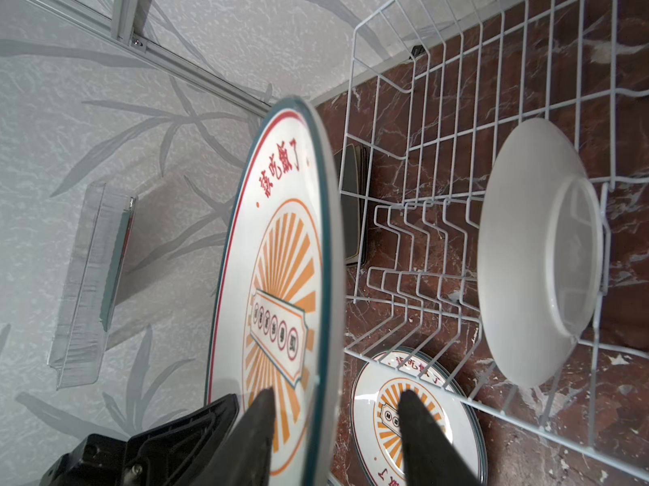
Along the viewing direction, how far away is the surface at (x=280, y=417)? (in millimeters) Just the number. -> 117
is the surface at (x=185, y=368) more distant from the lens than the surface at (x=7, y=20) -> yes
Compute the depth of the surface at (x=473, y=35) in camera coordinates. (in millimeters) Just the number. -> 397
Need depth of the surface at (x=14, y=365) from the camera. (in millimeters) Just the number. -> 545
Tell me the distance between the surface at (x=60, y=145) and the surface at (x=7, y=20). (in millimeters) Just the number. -> 203
What distance separates the surface at (x=60, y=145) from the camera? (in millimeters) Just the number. -> 566
